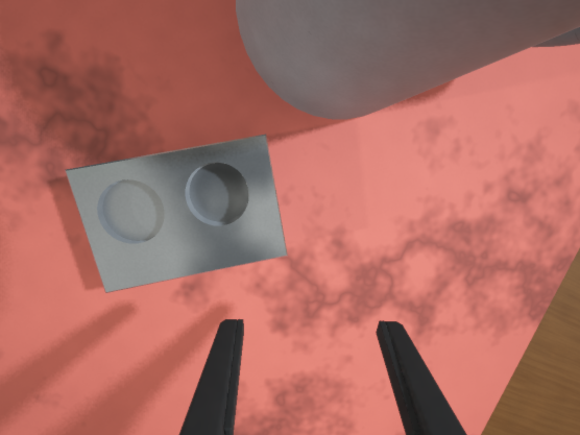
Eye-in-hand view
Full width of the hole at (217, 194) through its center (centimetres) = 2.3 cm
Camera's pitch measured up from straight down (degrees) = 12°
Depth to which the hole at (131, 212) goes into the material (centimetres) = 0.5 cm
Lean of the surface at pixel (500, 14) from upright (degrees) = 0°
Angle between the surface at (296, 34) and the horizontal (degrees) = 90°
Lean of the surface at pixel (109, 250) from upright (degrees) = 90°
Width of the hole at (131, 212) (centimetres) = 2.3 cm
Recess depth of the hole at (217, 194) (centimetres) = 1.0 cm
